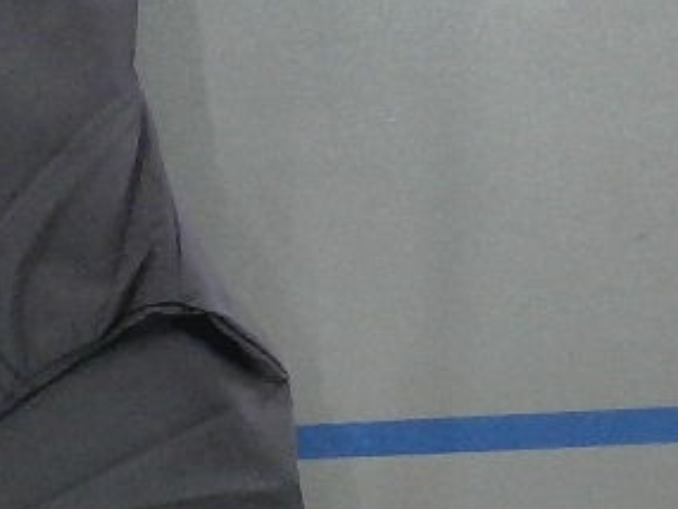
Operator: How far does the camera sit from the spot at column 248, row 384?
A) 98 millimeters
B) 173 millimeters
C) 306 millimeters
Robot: C
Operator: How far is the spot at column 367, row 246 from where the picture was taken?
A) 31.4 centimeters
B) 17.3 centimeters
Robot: A
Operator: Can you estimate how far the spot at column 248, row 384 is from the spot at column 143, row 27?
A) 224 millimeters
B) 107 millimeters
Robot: B
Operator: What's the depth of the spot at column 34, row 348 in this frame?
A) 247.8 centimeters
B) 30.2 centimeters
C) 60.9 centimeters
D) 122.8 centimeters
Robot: B
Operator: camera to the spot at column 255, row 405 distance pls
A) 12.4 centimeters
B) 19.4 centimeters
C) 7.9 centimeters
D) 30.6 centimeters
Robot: D
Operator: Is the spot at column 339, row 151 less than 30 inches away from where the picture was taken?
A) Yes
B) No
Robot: A
